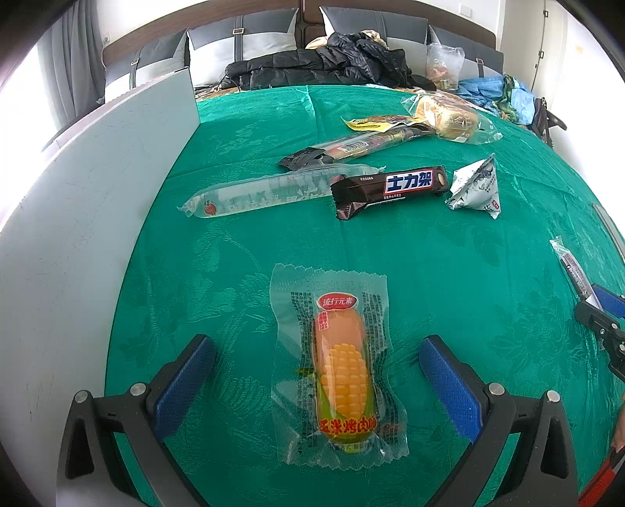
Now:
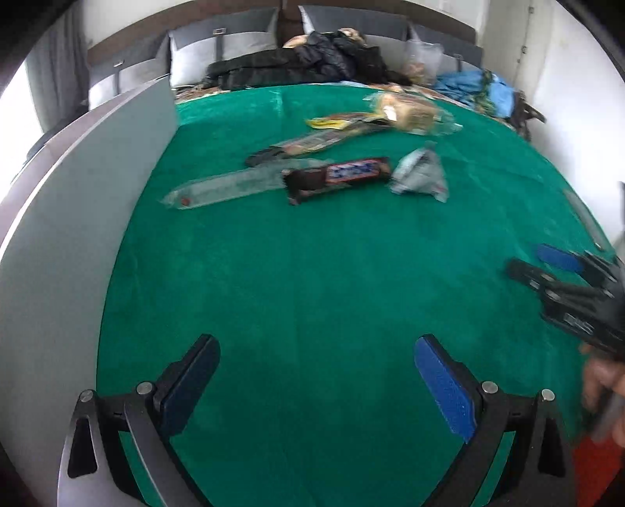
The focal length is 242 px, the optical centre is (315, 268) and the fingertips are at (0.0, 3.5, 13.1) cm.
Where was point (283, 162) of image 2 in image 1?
[327, 167]
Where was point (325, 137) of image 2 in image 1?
[368, 141]
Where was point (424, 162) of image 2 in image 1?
[483, 175]
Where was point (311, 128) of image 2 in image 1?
[351, 130]
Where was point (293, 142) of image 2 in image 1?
[335, 145]
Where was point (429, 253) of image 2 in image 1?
[491, 280]
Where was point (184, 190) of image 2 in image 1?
[209, 196]
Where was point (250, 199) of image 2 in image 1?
[289, 209]
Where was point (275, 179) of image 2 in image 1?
[319, 187]
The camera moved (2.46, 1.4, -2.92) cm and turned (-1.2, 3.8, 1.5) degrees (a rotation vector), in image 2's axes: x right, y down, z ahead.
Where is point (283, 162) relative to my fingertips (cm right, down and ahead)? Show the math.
Same point in image 1: (327, 167)
Lens distortion: too large to triangulate
Depth by eye ≈ 20.3 cm
Right of the camera ≈ -2.9 cm
Down from the camera ≈ -9.7 cm
Offset = (right, down, depth) − fingertips = (-2.9, -9.7, 20.3) − (0.0, 3.5, 13.1) = (-2.9, -13.2, 7.2) cm
Between the fingers? no
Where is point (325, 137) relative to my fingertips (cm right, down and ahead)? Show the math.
Same point in image 1: (368, 141)
Lens distortion: too large to triangulate
Depth by eye ≈ 24.3 cm
Right of the camera ≈ 1.1 cm
Down from the camera ≈ -14.7 cm
Offset = (right, down, depth) − fingertips = (1.1, -14.7, 24.3) − (0.0, 3.5, 13.1) = (1.1, -18.2, 11.2) cm
Between the fingers? no
